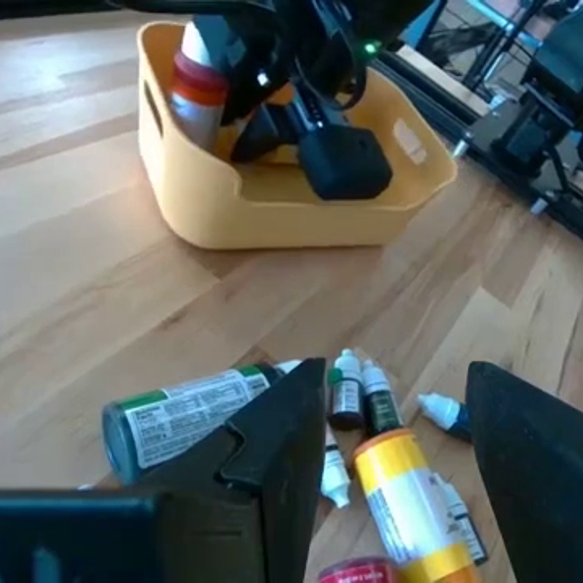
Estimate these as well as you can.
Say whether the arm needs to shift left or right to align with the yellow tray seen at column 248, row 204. left
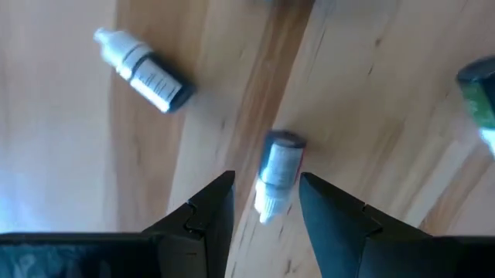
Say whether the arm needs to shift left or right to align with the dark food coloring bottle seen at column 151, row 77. left
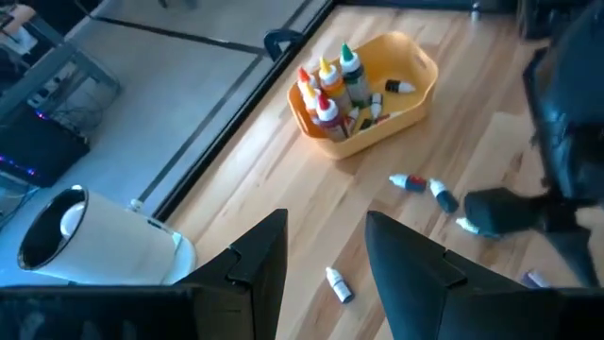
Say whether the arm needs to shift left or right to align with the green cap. right
